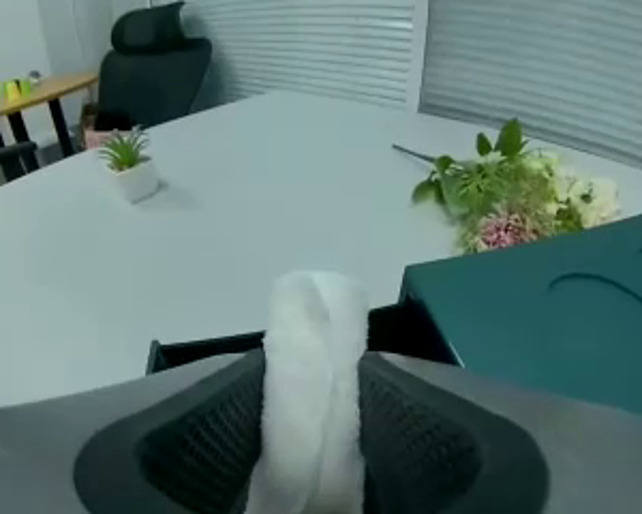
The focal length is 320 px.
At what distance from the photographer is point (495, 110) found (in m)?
0.579

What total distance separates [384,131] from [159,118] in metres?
0.775

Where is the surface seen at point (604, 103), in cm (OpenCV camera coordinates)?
(53.8, -25.9, 44.9)

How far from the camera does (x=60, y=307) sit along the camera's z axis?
0.781 ft

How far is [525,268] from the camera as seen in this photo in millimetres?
178

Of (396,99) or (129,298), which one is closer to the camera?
(129,298)

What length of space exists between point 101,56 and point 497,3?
1957mm

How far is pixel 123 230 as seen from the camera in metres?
0.323

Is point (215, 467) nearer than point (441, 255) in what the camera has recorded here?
Yes

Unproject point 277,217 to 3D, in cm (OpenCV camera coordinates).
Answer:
(-4.7, -4.2, 34.1)

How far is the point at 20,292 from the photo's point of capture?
245 millimetres

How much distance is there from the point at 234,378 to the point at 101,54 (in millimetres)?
2109

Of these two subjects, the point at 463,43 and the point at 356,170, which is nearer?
the point at 356,170

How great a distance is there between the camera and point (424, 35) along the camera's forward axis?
544 mm

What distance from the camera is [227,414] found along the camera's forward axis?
0.293 ft

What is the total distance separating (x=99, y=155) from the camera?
0.481 metres

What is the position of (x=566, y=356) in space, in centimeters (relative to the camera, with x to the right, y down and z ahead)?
(11.5, 5.1, 13.4)

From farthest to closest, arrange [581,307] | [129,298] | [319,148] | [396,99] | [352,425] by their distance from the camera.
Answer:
1. [396,99]
2. [319,148]
3. [129,298]
4. [581,307]
5. [352,425]

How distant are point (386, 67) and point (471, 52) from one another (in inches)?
7.67

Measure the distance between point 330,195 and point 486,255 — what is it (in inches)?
8.62

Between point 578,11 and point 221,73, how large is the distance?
3.311 ft

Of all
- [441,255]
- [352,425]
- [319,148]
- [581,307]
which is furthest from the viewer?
[319,148]

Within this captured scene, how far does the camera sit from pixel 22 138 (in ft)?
4.007
